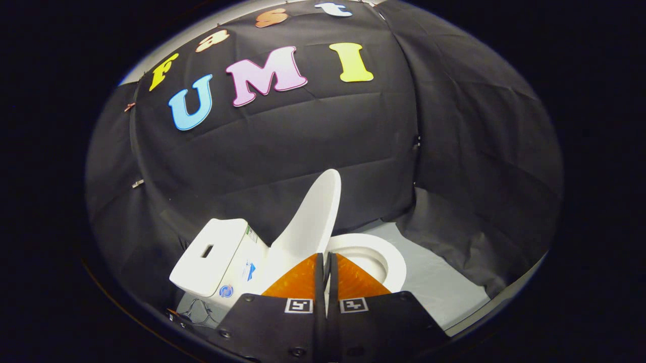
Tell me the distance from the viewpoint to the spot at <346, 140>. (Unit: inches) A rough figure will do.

29 inches.

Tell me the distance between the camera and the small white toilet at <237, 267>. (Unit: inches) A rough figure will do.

14 inches.

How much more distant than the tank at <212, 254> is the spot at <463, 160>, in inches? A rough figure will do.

10 inches.

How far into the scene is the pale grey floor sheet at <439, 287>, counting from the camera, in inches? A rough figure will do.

21 inches.

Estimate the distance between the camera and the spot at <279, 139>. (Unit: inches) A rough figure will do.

28 inches.

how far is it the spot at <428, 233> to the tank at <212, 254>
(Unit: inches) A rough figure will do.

44 inches.

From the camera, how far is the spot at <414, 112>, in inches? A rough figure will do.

28 inches.

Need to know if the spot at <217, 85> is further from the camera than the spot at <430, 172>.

No.

